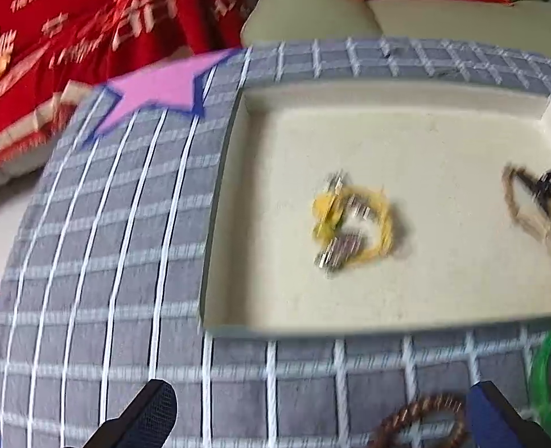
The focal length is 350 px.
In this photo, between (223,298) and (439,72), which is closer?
(223,298)

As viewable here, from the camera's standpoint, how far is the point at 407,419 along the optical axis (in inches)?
5.99

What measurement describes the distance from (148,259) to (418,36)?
619 mm

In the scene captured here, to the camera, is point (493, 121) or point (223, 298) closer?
point (223, 298)

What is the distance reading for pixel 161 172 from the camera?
295 millimetres

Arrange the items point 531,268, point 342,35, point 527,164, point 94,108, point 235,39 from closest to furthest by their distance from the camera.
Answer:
point 531,268 → point 527,164 → point 94,108 → point 342,35 → point 235,39

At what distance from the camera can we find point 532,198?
218 mm

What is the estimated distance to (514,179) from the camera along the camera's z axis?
9.06 inches

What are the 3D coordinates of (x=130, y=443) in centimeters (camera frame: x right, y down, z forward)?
(-4.0, 5.4, 7.2)

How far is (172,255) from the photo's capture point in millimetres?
245

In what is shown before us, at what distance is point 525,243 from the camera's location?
19.9cm

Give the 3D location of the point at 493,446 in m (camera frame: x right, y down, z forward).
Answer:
(0.059, 0.059, 0.068)

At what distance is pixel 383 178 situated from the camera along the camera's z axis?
0.808 feet

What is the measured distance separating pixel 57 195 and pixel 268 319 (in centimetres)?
26.4

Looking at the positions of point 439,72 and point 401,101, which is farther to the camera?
point 439,72

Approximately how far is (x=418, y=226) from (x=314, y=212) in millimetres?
70

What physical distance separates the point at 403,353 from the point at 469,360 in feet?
0.135

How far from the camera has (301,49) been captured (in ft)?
1.233

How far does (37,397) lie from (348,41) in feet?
1.537

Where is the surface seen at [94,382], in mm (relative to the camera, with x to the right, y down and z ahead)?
(-129, 101, 202)

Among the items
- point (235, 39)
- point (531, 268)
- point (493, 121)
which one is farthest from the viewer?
point (235, 39)

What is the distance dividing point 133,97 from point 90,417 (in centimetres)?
34.5

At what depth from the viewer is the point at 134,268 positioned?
245 millimetres
